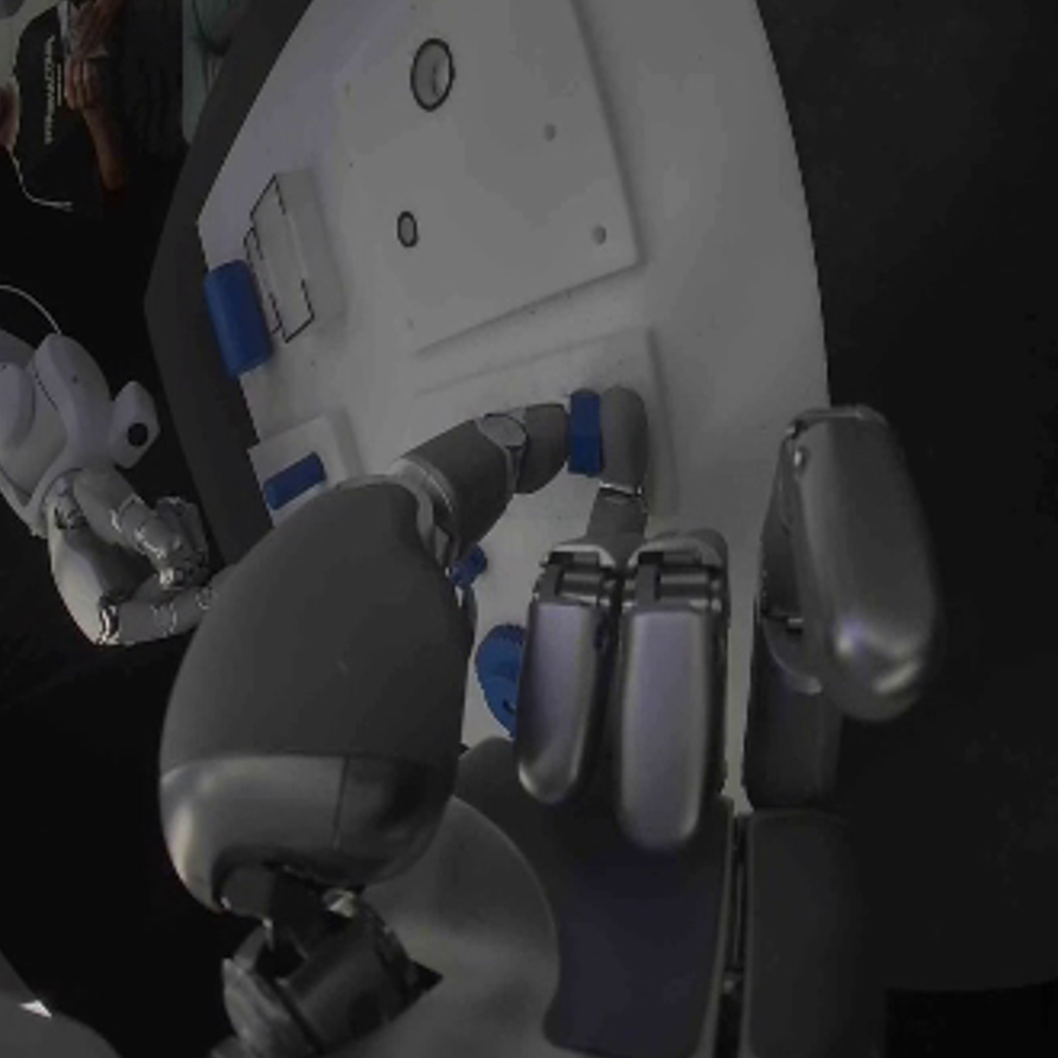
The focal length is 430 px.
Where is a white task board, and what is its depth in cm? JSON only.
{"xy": [514, 193], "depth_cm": 13.2}
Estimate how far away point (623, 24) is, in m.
0.098
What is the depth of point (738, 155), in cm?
9.7
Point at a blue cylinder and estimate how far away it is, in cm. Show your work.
Position in the image: (232, 296)
Edges: (222, 264), (253, 368)
Size in the image = √((253 − 222)² + (368 − 264)²) = 109 px
Actual size ≈ 6.3 cm
Depth = focal length × actual size / size in the image = 430 × 6.3 / 109 = 24.9 cm
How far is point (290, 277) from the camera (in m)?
0.204
